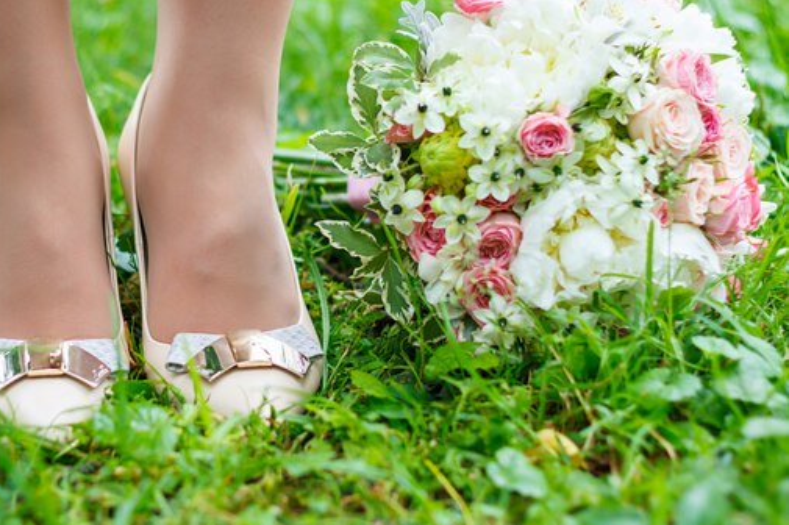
Query: need distance the bridal bouquet seen at (549, 146) to the silver bow on shoe seen at (42, 361)
A rough figure will do.
Result: 262 mm
